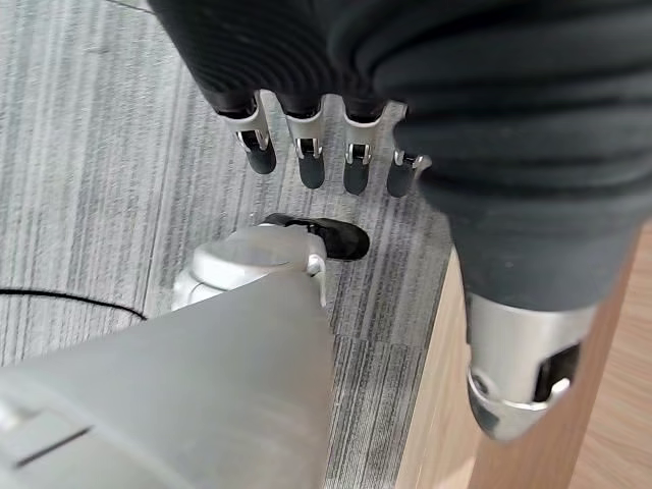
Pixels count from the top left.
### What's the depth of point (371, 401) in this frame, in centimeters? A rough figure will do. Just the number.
63

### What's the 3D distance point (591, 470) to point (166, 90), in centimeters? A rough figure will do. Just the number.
101

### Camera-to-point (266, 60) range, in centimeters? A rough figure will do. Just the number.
8

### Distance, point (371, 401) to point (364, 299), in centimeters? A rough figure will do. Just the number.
21

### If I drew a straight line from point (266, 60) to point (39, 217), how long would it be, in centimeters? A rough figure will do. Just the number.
59

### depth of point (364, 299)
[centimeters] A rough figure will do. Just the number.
59

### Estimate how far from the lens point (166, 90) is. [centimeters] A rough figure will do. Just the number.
49

